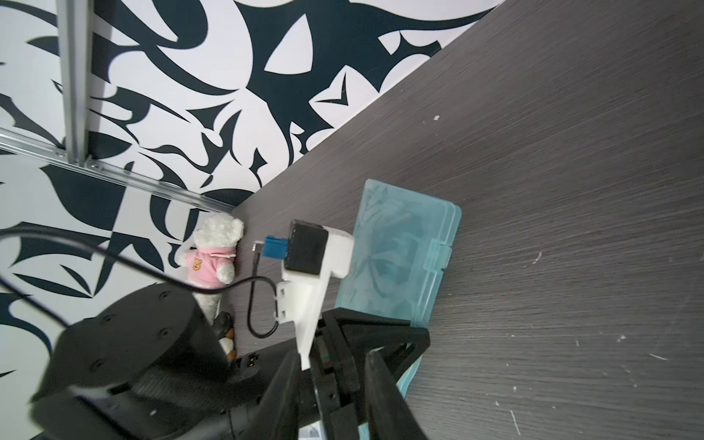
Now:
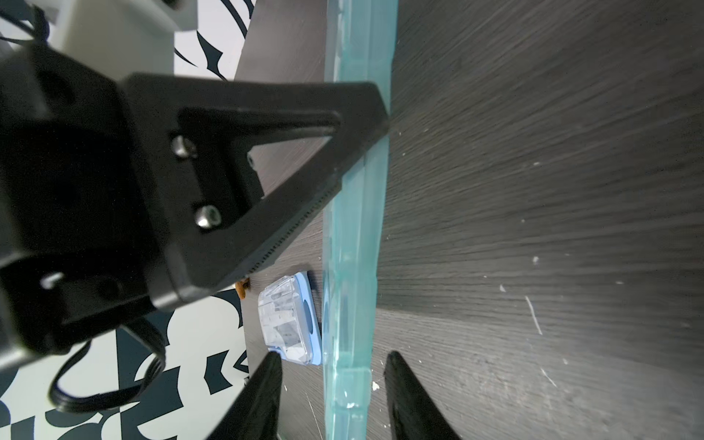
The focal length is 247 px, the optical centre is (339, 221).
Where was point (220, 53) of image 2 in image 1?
[266, 161]
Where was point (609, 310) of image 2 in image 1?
[555, 422]
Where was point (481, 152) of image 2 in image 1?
[487, 319]
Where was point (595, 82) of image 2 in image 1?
[540, 307]
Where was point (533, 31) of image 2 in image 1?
[513, 272]
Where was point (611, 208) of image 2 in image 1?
[551, 368]
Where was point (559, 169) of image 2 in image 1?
[528, 341]
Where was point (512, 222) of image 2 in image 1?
[505, 363]
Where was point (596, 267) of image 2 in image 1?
[548, 397]
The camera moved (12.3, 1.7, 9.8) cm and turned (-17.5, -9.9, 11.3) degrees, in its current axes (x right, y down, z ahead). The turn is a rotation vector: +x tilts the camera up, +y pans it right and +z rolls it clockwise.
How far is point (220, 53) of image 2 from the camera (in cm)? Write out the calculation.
Match in image 1: (266, 161)
Lens distortion: small, but non-square pixels can throw off triangulation
Depth by eye ~ 52.8 cm
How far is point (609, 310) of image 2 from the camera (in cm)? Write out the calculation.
Match in image 1: (555, 422)
Lens distortion: small, but non-square pixels can throw off triangulation
Depth by eye ~ 9.7 cm
